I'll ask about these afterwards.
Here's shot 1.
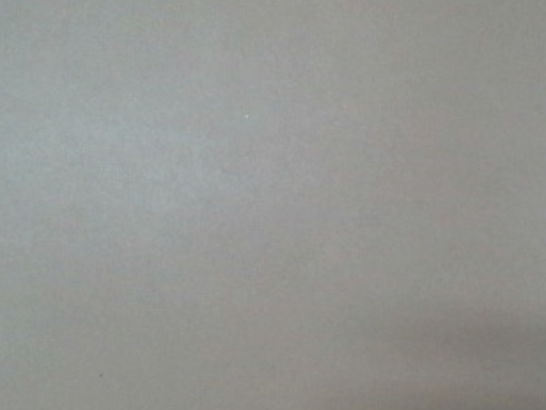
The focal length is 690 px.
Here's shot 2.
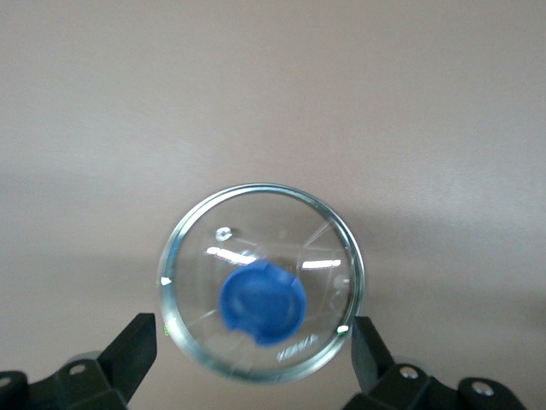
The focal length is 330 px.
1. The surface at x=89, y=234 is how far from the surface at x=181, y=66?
~15.4 centimeters
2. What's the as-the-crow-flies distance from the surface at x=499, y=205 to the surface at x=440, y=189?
~5.5 centimeters
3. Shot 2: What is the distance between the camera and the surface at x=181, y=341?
~27.2 centimeters
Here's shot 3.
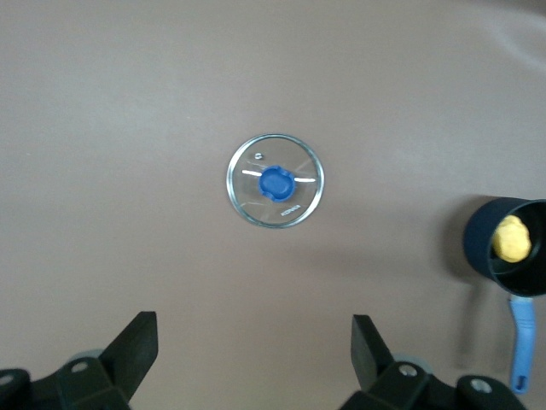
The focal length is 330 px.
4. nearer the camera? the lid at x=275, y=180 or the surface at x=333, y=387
the lid at x=275, y=180
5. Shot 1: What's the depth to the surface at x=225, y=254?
~60.3 centimeters
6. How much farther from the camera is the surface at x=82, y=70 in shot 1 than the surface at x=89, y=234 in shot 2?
35.4 centimeters
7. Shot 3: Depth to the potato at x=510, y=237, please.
~58.4 centimeters
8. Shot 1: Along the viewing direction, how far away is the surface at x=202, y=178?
~60.8 centimeters
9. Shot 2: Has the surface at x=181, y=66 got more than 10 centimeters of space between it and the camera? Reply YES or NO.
YES
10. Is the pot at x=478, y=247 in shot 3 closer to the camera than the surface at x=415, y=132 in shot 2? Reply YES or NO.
NO
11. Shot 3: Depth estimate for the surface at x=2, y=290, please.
~60.0 centimeters
